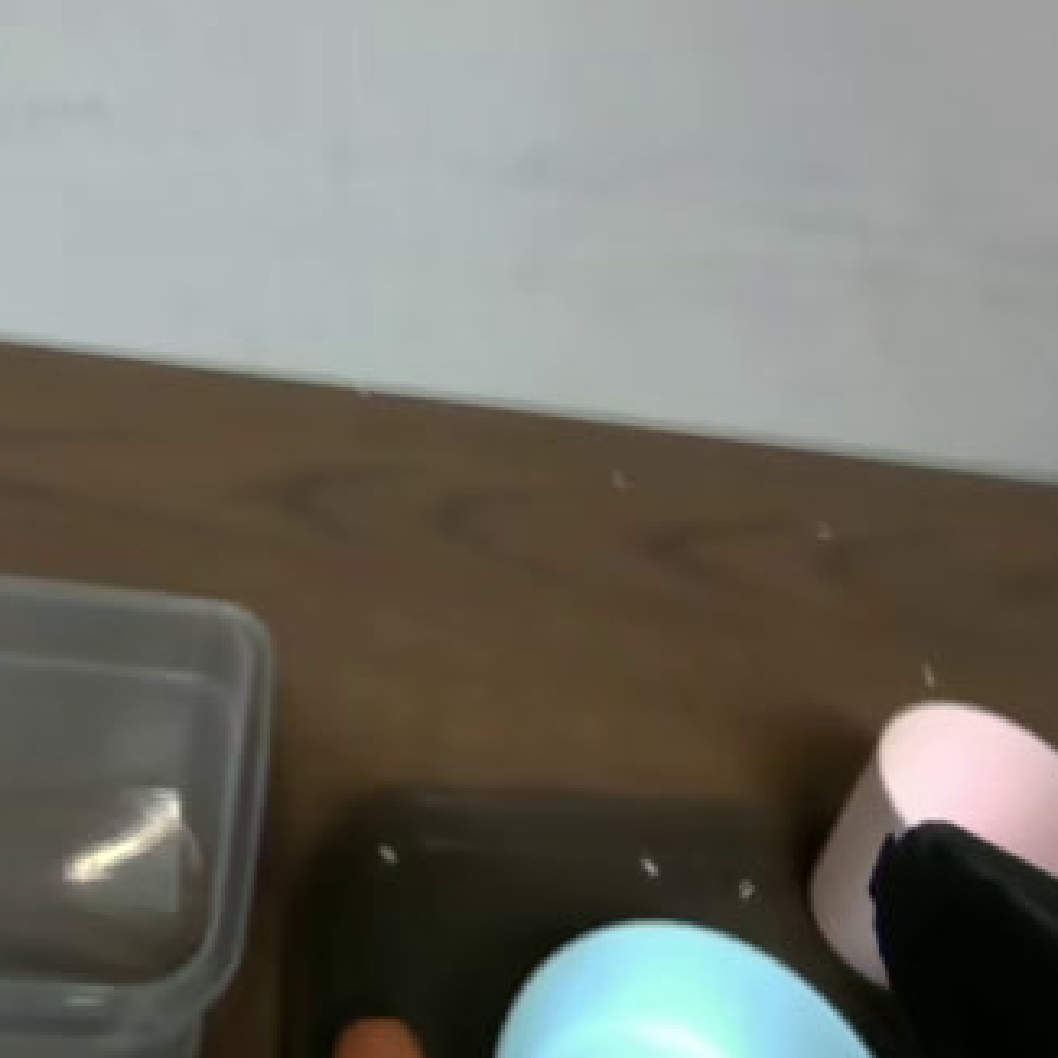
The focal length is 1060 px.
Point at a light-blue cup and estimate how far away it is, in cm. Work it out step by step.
Location: (659, 1010)
Edge pixels: (512, 1007), (831, 1007)
Apparent size = 831 - 512 = 319 px
Physical size ≈ 9.7 cm
Depth = focal length × physical size / apparent size = 1060 × 9.7 / 319 = 32.2 cm
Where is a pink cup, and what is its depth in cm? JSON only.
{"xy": [965, 769], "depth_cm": 36.6}
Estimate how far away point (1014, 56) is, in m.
0.48
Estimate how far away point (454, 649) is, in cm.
47.4
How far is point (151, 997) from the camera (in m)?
0.25
